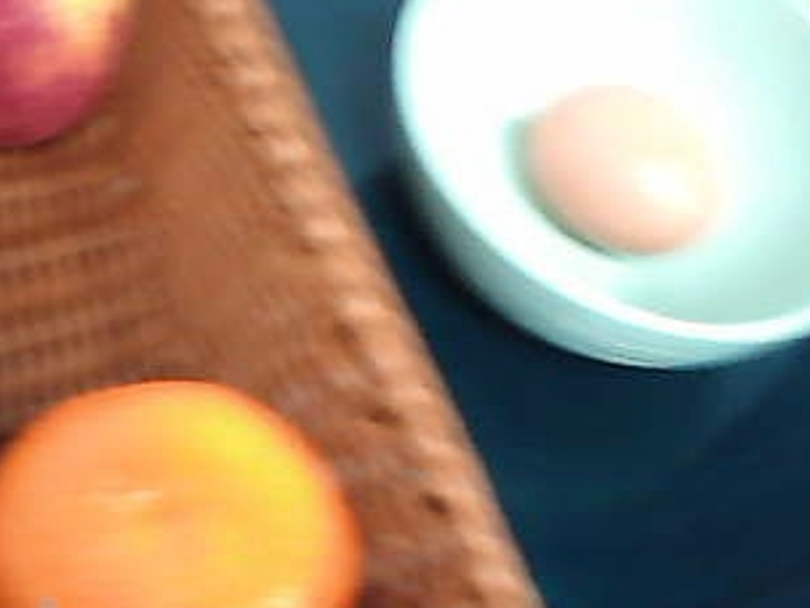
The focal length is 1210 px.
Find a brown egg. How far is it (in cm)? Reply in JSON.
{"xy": [619, 169], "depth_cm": 34.8}
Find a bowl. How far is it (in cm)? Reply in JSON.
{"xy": [542, 9], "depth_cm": 36.0}
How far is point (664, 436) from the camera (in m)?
0.341
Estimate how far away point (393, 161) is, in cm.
36.8
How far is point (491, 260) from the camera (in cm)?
30.3
